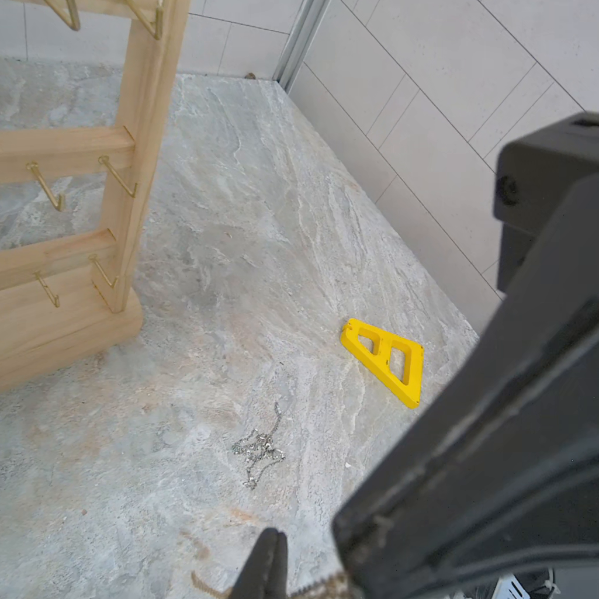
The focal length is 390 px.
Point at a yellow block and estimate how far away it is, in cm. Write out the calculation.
Position in the image: (407, 387)
Endpoints: (354, 319), (421, 383)
Span in the image = sqrt((421 - 354)^2 + (383 - 319)^2) = 93 px
True span: about 11.7 cm
Distance from the camera = focal length * true span / span in the image = 390 * 11.7 / 93 = 49.1 cm
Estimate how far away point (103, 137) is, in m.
0.23
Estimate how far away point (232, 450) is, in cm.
36.2
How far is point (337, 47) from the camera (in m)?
0.72
